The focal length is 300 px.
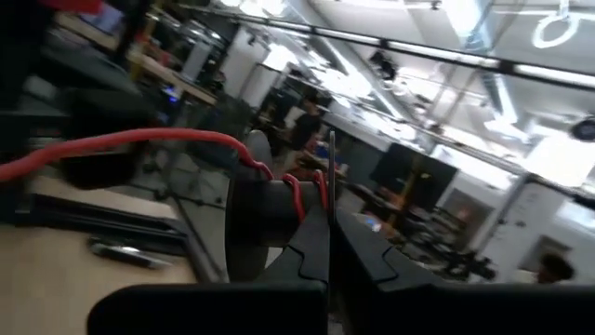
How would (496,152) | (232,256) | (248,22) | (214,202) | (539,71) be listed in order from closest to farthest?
(232,256)
(539,71)
(214,202)
(496,152)
(248,22)

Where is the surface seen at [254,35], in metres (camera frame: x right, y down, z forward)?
(-0.740, -2.152, 4.865)

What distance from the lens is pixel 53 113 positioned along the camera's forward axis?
15.0cm

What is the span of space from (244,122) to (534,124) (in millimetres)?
3692

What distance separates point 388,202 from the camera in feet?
8.504

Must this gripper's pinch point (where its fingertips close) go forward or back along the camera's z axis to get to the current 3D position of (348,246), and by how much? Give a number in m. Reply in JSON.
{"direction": "back", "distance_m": 0.034}

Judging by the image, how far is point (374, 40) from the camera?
10.535 feet

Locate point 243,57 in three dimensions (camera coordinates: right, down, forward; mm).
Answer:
(-921, -1807, 4874)

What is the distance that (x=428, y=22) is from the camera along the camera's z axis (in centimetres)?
332.5

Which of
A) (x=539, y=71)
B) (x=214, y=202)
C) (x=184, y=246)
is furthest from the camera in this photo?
(x=214, y=202)

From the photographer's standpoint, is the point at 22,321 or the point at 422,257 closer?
the point at 22,321

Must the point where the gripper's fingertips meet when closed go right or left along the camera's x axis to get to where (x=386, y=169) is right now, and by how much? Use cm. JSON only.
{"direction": "right", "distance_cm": 78.2}

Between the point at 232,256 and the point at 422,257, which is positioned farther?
the point at 422,257

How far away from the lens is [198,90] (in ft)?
7.999

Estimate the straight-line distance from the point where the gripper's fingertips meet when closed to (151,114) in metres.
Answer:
0.132

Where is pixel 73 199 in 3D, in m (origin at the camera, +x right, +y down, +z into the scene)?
(-0.456, 0.061, 0.603)

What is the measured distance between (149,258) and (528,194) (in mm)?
4174

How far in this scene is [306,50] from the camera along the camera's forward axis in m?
5.096

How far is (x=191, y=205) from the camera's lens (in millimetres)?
2939

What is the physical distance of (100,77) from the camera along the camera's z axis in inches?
32.97

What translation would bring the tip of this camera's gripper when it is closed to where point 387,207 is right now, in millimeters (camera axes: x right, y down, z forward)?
(711, 303, 2392)

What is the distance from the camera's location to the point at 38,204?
0.523 metres

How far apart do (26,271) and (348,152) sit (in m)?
4.835

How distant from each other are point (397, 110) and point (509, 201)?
217.0 cm

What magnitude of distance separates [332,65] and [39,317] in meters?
5.219

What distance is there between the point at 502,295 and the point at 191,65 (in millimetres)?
3653

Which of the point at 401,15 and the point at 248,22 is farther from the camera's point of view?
the point at 248,22
